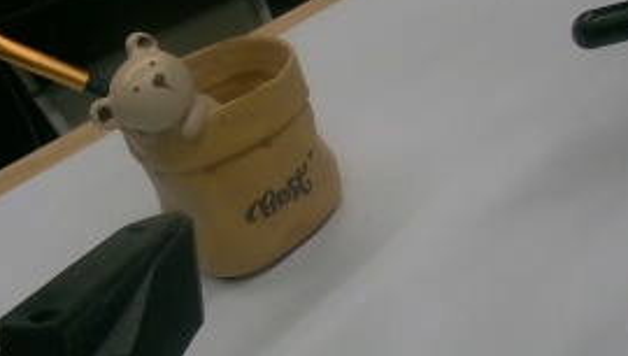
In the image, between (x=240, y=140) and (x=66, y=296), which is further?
(x=240, y=140)

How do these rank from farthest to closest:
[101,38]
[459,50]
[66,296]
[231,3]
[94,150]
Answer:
[231,3] → [101,38] → [94,150] → [459,50] → [66,296]

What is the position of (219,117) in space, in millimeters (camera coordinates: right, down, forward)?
(-33, -21, 189)

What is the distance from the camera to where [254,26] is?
1855 mm

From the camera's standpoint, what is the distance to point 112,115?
0.582ft

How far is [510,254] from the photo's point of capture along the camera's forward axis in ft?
0.629

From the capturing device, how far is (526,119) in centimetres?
25.7

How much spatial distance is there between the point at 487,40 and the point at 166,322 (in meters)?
0.314

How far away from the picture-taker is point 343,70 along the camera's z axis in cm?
36.6

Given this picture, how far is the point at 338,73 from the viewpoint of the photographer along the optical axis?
1.195 ft

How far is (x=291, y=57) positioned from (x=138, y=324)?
0.501ft

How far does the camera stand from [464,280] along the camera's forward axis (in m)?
0.189

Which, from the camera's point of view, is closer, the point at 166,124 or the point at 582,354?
the point at 582,354

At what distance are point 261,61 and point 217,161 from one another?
6.6 centimetres

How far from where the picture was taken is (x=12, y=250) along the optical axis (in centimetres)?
30.6

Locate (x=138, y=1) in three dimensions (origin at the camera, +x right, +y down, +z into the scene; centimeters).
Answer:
(-52.3, -53.2, 163.5)

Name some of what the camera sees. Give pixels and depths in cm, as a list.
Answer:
- gold-handled brush [22,54]: 19.7 cm
- cup [236,159]: 19.7 cm

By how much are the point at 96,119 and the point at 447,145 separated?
0.164m
